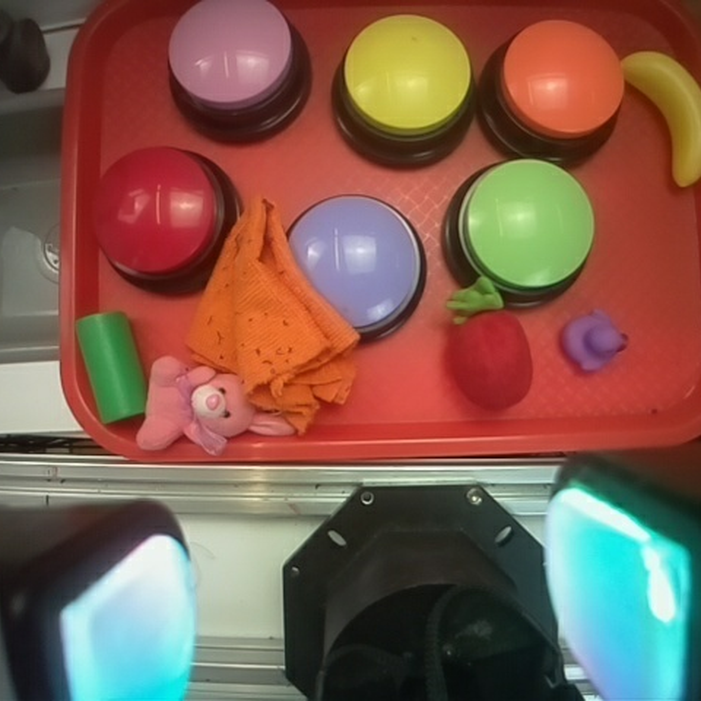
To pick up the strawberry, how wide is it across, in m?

0.045 meters

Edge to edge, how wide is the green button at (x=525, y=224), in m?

0.076 meters

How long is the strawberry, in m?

0.068 meters

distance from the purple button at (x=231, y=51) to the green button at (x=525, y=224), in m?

0.190 meters

